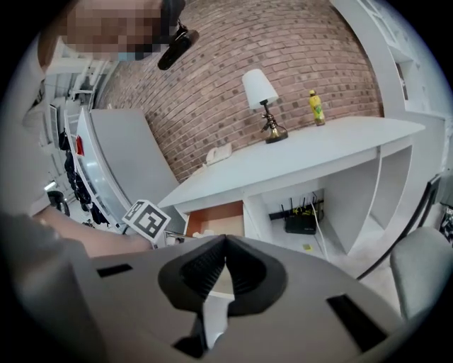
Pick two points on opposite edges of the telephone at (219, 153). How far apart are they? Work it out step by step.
True size ~ 18.0 cm
Edge pixels: (206, 158), (231, 149)
Size in pixels = sqrt((231 - 206)**2 + (158 - 149)**2) = 27 px
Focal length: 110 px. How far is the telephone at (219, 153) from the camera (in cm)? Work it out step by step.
Distance = focal length * true size / size in pixels = 110 * 18.0 / 27 = 73.3 cm
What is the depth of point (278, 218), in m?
0.939
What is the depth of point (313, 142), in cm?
29.8
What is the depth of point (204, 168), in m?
0.640
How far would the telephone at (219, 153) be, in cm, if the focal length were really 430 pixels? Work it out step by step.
Distance = focal length * true size / size in pixels = 430 * 18.0 / 27 = 286.7 cm
